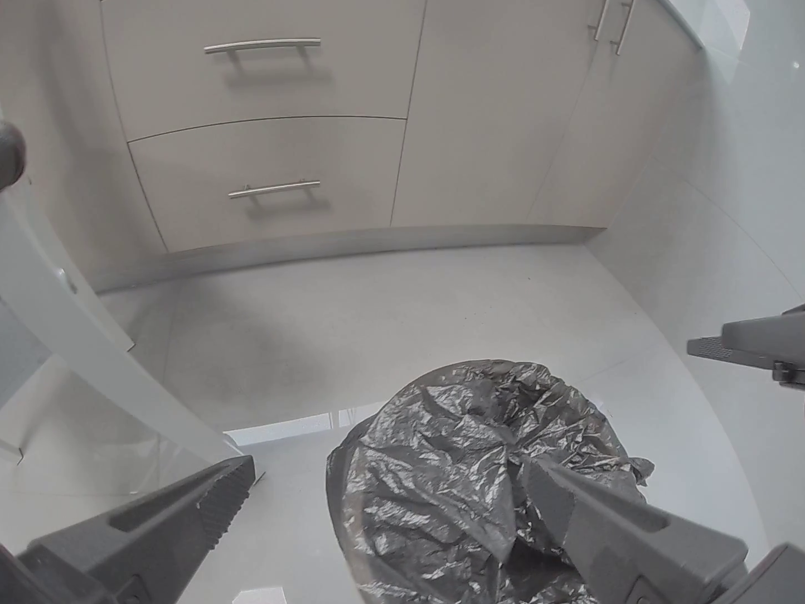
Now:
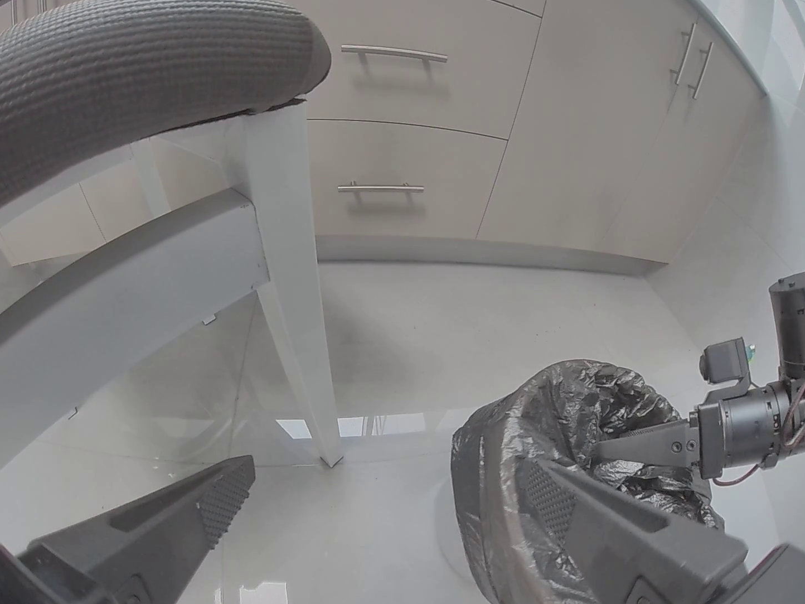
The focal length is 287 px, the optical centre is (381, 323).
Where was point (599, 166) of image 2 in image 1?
[514, 135]
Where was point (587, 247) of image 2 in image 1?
[513, 220]
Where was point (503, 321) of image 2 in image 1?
[428, 307]
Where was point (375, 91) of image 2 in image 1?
[251, 88]
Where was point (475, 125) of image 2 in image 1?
[366, 108]
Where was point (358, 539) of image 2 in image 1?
[287, 550]
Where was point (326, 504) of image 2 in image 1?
[253, 519]
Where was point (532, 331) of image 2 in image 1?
[459, 314]
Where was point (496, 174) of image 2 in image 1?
[399, 156]
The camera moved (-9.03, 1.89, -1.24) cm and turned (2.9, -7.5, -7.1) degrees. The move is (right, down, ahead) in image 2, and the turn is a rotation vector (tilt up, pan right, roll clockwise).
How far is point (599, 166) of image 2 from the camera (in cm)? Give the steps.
Match in image 1: (514, 135)
Lens distortion: too large to triangulate
Estimated depth ≈ 47.5 cm
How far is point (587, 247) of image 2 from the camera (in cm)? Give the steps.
Match in image 1: (513, 220)
Lens distortion: too large to triangulate
Estimated depth ≈ 65.0 cm
